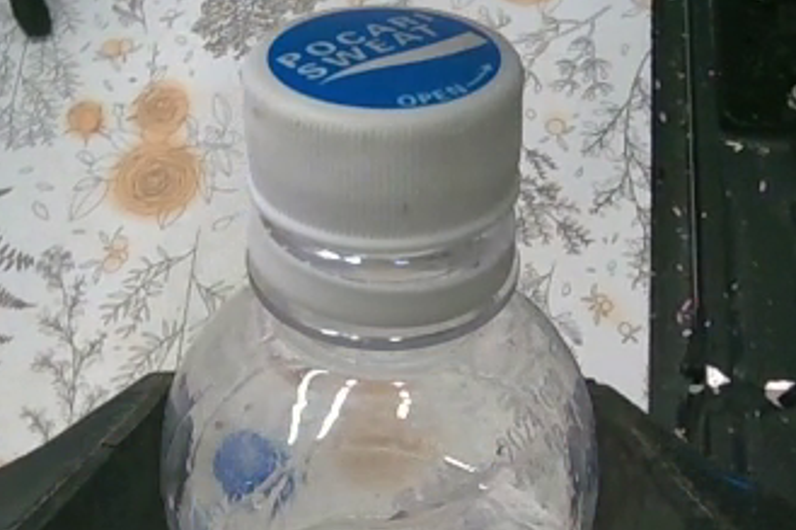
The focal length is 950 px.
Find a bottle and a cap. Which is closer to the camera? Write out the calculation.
Bottle: at (378, 448), depth ≈ 11.1 cm
Cap: at (385, 110), depth ≈ 9.0 cm
Comparison: 9.0 < 11.1
Closer: cap
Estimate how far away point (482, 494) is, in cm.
11.5
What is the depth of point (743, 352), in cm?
40.4
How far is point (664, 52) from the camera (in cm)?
47.4
